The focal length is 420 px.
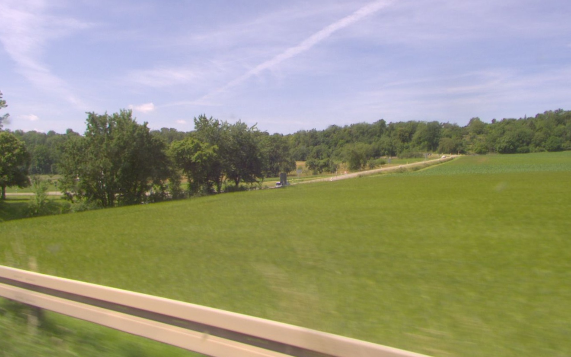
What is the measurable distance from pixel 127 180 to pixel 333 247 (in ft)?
108

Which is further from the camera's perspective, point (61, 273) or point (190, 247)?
point (190, 247)

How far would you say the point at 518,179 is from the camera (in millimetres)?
60519

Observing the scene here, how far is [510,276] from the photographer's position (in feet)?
36.2

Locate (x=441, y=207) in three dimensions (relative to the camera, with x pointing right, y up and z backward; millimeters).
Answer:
(10339, -1829, -28624)

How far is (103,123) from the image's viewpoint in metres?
42.1

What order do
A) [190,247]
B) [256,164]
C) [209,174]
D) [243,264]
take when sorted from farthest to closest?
[256,164], [209,174], [190,247], [243,264]

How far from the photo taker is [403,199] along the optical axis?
35382mm

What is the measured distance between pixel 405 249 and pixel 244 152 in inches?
1727

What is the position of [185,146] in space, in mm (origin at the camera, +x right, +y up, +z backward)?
(-12250, 3775, -51550)

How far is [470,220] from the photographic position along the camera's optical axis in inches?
880

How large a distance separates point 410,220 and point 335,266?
11.4 m

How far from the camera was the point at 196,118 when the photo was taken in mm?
57288

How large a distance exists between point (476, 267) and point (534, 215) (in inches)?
519

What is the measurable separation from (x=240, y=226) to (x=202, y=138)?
34687mm

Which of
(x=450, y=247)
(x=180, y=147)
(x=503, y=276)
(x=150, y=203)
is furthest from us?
(x=180, y=147)

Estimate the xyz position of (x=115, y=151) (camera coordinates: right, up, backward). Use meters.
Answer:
(-16.55, 2.52, -40.62)

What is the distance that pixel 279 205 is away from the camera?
34.6 m

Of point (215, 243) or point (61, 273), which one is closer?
point (61, 273)

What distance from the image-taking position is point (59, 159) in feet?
130

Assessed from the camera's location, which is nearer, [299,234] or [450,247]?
[450,247]

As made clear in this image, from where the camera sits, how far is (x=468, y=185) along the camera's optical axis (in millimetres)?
53297

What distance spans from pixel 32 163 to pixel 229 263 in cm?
7855
